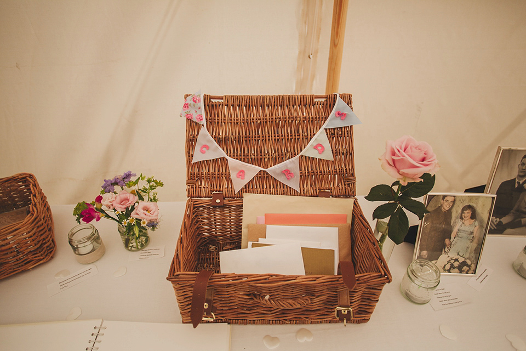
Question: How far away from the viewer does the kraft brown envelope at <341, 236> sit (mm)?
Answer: The kraft brown envelope at <341, 236> sits about 624 mm away.

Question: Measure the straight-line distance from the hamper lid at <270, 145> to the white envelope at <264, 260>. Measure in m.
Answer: Just about 0.251 m.

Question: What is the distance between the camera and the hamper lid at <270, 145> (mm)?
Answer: Roughly 661 mm.

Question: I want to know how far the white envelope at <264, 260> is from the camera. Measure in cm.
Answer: The white envelope at <264, 260> sits about 55.8 cm away.

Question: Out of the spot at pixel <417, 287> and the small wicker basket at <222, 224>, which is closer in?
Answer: The spot at pixel <417, 287>, by the look of it.

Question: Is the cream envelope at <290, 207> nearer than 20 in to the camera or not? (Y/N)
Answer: N.

